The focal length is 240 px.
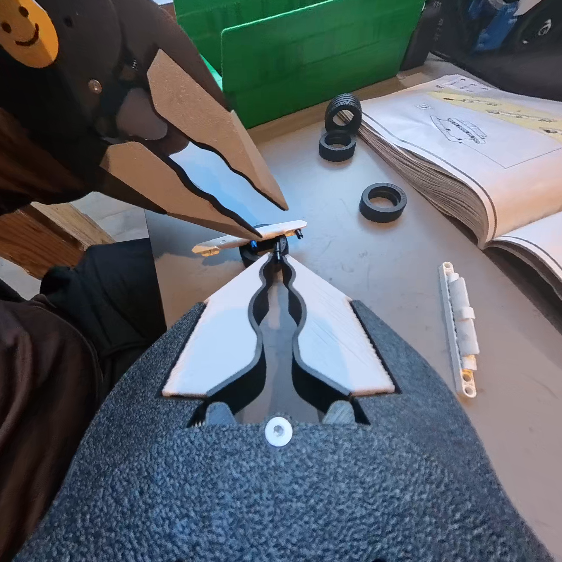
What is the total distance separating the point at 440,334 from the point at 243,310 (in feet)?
0.53

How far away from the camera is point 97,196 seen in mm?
1372

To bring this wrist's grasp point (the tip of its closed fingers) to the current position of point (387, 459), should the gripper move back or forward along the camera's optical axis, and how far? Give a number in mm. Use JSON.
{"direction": "back", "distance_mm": 105}

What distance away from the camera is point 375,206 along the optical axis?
225 mm

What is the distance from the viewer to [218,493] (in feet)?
0.14

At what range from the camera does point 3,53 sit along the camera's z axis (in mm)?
107

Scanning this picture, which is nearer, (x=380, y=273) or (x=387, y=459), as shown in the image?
(x=387, y=459)

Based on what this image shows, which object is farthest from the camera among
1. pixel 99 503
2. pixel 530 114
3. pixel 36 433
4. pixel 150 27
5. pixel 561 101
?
pixel 561 101

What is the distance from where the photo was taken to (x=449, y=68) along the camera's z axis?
0.37 metres

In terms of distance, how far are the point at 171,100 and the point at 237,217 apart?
6.9cm

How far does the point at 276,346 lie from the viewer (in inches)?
7.20

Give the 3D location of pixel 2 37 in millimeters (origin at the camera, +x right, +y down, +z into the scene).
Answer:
(-124, -108, 105)

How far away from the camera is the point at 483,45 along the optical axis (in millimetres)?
328

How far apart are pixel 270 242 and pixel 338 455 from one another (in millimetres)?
175

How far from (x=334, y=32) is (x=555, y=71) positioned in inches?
10.30

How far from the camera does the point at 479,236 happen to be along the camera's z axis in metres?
0.20

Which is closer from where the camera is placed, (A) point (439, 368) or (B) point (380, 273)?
(A) point (439, 368)

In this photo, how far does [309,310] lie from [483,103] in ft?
1.20

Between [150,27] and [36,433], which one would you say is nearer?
[150,27]

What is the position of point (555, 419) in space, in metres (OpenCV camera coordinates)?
(0.170, 0.086, 0.147)

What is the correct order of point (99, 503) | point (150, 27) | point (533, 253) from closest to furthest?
point (99, 503)
point (150, 27)
point (533, 253)

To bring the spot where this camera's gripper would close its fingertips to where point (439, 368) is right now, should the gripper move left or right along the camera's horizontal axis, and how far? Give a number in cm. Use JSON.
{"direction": "right", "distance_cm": 11.2}

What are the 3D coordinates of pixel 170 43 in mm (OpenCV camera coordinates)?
(-54, -116, 115)

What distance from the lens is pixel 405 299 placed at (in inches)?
7.60

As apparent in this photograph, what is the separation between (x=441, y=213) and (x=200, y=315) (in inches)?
9.87

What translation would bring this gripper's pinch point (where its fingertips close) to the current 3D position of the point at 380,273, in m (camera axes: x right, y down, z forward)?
(0.087, 0.007, 0.053)

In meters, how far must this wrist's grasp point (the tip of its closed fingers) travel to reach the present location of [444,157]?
0.20
